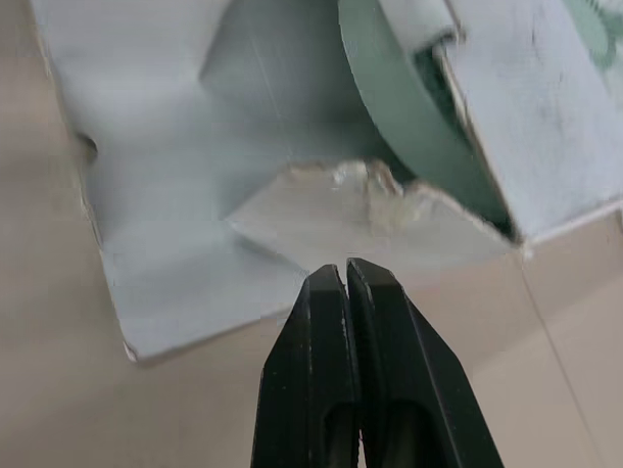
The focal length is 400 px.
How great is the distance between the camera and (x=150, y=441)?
0.383 feet

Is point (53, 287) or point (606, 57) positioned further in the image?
point (606, 57)

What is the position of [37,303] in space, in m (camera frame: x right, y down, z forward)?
(-0.079, 0.020, 0.113)

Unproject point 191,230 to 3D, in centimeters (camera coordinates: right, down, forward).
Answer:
(-4.2, -0.1, 13.9)

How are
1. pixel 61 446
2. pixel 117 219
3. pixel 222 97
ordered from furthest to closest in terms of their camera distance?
pixel 222 97, pixel 117 219, pixel 61 446

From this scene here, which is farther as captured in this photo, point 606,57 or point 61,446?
point 606,57

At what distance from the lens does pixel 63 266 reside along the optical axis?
4.68 inches

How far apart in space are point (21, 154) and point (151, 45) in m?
0.06

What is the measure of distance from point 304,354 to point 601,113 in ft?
0.43

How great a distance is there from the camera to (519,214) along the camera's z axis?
0.10 m

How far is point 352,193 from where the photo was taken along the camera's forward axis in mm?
90

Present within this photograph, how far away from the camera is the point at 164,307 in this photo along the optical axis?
0.13 meters

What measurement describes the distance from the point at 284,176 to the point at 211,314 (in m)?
0.06

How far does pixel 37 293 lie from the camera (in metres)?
0.11

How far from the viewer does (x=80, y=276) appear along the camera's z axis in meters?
0.12

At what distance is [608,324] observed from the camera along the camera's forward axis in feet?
0.78

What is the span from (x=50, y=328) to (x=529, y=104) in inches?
5.95
